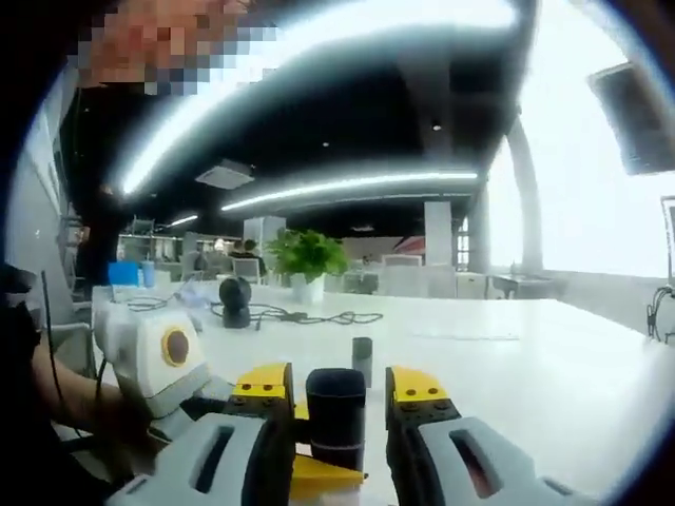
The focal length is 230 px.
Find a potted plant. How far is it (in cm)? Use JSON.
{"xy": [308, 255], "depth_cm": 88.1}
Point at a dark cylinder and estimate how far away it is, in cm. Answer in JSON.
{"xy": [335, 390], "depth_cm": 8.2}
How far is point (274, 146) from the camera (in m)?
2.78
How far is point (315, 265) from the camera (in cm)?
88.8
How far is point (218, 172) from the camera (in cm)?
300.2
